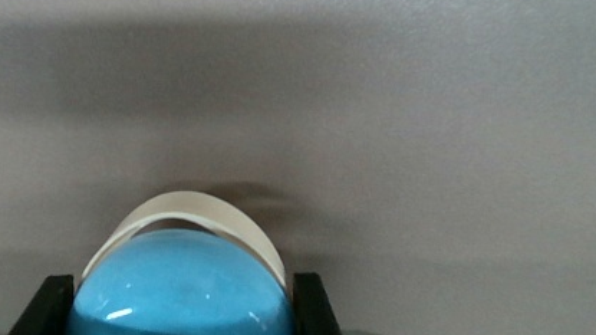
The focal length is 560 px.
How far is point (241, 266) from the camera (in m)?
0.134
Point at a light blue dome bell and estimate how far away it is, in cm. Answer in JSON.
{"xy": [181, 331], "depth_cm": 12.4}
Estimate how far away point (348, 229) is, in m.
0.166
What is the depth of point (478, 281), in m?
0.164
